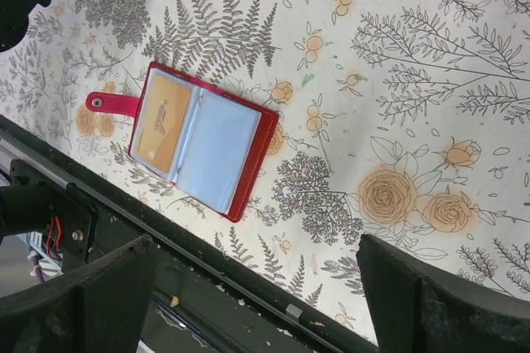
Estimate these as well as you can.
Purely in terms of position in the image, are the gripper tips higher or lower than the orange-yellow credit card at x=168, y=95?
The gripper tips are lower in the image.
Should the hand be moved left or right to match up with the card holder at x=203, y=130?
It's left for the card holder at x=203, y=130.
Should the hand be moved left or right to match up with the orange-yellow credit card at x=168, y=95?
It's left for the orange-yellow credit card at x=168, y=95.
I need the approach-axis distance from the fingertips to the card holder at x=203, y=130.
Still 169 millimetres.
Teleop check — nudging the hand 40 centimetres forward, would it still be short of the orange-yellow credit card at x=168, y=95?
No
